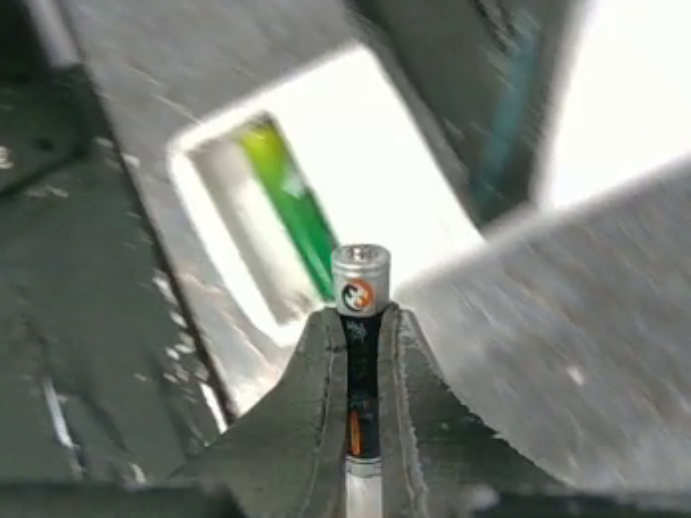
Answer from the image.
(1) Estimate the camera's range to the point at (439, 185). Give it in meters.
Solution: 0.186 m
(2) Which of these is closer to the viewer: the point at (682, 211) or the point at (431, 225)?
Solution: the point at (431, 225)
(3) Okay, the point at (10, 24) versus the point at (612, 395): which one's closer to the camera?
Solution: the point at (612, 395)
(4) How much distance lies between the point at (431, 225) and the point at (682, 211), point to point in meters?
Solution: 0.191 m
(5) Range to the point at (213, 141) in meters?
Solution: 0.190 m
